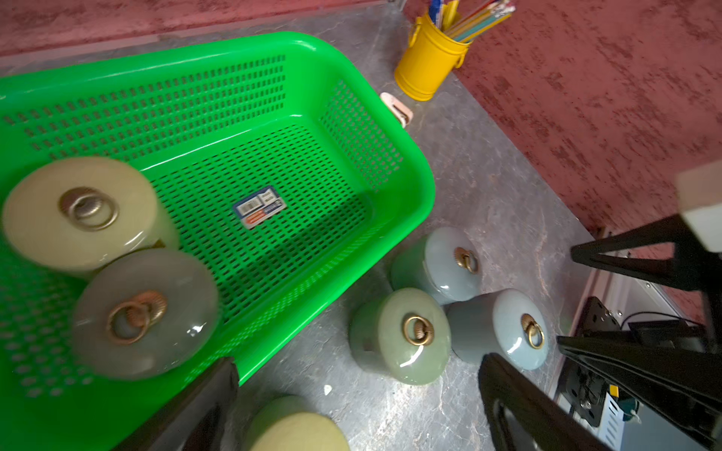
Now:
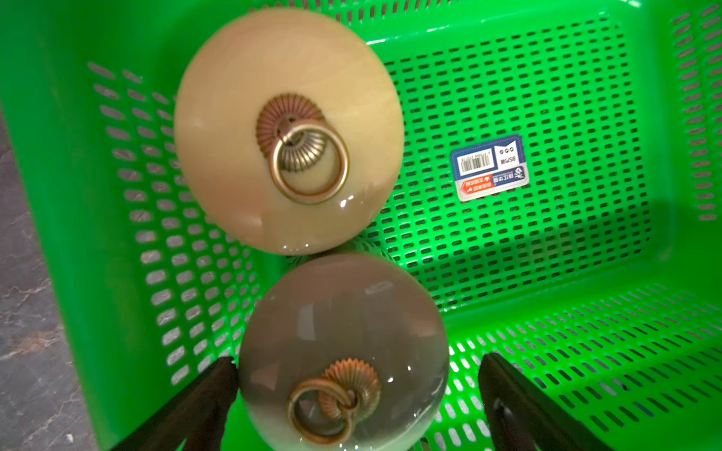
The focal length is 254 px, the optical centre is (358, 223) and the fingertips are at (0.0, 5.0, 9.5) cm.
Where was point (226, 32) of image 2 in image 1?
[32, 175]
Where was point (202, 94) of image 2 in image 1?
[19, 201]
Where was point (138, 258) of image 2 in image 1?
out of view
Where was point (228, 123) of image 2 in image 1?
[40, 208]
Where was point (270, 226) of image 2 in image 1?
[77, 251]
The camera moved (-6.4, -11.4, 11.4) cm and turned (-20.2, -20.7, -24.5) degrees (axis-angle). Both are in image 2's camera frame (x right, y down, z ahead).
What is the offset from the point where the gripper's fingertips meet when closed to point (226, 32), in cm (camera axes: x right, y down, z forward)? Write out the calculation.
Same point in image 1: (32, 175)
Lens distortion: small, but non-square pixels can throw off triangulation
Depth by eye ≈ 8.3 cm
Right of the camera ≈ -4.3 cm
Down from the camera ≈ -5.9 cm
From the fingertips = (right, down, depth) - fingertips = (-4.3, -5.9, 8.3) - (0.0, 5.0, 9.5) = (-4.3, -10.9, -1.2) cm
Would closing now pinch that exact spot? no
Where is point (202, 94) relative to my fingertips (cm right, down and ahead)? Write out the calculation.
Same point in image 1: (19, 201)
Lens distortion: small
Without the rotation = (19, 201) rotated by (20.2, 20.7, 24.5) degrees = (210, 23)
Shift in y = 23 - 94 = -71 px
Pixels from centre = 23 - 223 = -200 px
Depth = (focal length * move down - pixels from centre * move ahead) / shift = (254 * (-11.4) - (-200) * 11.4) / (-71) = (-2895.6 - (-2280)) / (-71) = -615.6 / (-71) = 8.7 cm
Right of the camera ≈ -5.4 cm
Down from the camera ≈ -4.2 cm
From the fingertips = (right, down, depth) - fingertips = (-5.4, -4.2, 8.7) - (0.0, 5.0, 9.5) = (-5.4, -9.2, -0.8) cm
Would closing now pinch that exact spot? no
